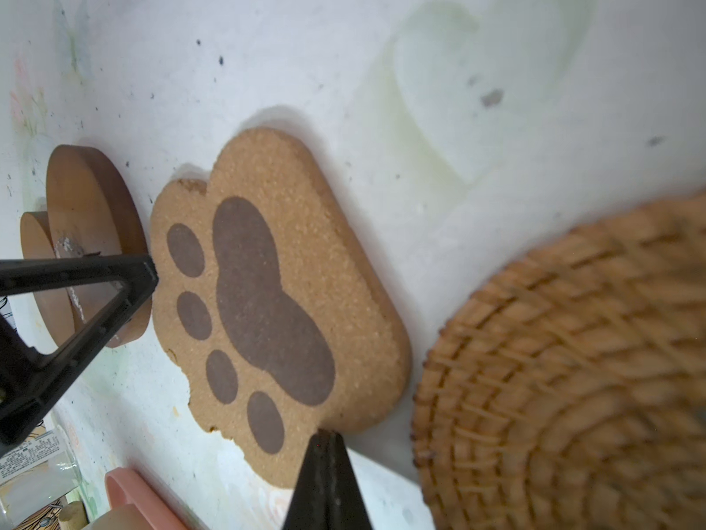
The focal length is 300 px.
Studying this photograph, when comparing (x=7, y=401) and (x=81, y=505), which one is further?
(x=81, y=505)

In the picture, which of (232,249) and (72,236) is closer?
(232,249)

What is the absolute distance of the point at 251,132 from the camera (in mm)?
85

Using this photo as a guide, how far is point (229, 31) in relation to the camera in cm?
9.0

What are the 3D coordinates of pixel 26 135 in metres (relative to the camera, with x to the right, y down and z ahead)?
(-0.243, -0.091, 0.203)

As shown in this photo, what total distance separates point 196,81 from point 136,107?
0.147ft

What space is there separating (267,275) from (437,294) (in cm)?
5.2

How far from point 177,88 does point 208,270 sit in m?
0.06

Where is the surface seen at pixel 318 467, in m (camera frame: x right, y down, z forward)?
(-0.009, 0.049, 0.074)

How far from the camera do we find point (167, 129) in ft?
0.38

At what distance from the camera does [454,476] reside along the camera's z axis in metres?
0.07

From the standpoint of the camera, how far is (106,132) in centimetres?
14.0

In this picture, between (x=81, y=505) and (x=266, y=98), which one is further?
(x=81, y=505)

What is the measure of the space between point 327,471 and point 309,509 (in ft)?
0.04

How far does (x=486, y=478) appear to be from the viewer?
0.228 feet

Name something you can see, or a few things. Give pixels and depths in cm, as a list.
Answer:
- rattan round [597,367]: 5.6 cm

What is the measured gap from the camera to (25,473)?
11.88 inches

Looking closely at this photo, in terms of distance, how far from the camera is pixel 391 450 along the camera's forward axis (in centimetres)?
8.7
